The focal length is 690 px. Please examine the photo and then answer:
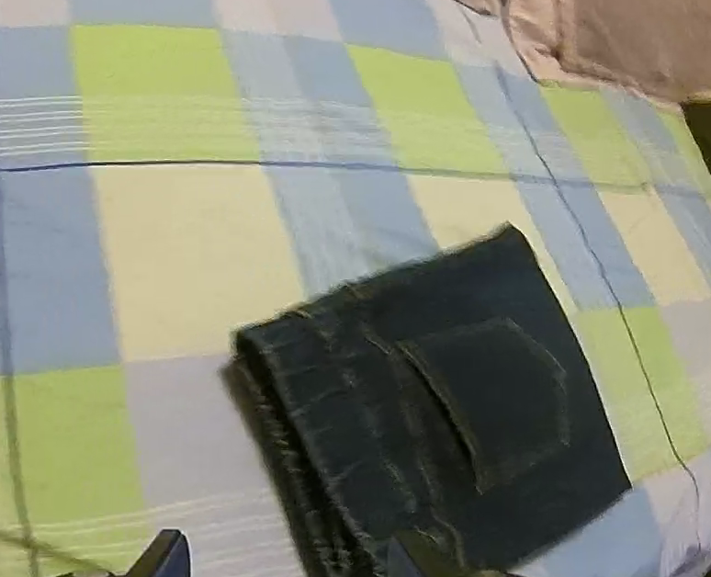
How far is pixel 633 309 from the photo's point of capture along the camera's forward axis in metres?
0.71

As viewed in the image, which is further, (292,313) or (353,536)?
(292,313)

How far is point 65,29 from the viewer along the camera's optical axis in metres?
0.55

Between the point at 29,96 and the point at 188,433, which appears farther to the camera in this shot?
the point at 29,96

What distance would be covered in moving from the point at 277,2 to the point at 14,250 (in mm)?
415

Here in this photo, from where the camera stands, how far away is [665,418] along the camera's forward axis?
642 mm

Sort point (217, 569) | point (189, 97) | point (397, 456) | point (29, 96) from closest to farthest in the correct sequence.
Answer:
point (217, 569)
point (397, 456)
point (29, 96)
point (189, 97)

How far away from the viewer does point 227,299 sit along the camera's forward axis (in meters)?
0.49

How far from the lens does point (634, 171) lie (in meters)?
0.87

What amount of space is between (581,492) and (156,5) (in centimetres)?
58.5

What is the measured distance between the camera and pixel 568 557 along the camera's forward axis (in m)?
0.50

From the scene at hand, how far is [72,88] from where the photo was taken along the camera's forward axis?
523 millimetres

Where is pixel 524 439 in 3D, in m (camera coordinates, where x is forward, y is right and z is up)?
(0.507, 0.130, -0.113)

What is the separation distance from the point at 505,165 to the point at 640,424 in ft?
1.01

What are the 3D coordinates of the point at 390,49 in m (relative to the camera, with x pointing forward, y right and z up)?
(0.742, 0.043, 0.270)

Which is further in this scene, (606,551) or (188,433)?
(606,551)

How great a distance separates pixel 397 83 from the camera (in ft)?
2.35

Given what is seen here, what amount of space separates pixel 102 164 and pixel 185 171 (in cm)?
6.7

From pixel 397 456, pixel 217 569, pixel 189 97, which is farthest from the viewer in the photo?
pixel 189 97

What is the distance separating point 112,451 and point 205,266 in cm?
15.9

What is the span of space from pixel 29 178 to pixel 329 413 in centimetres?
27.8

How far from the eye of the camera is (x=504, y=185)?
713mm

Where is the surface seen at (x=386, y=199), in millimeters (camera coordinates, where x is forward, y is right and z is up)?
(619, 28, 80)
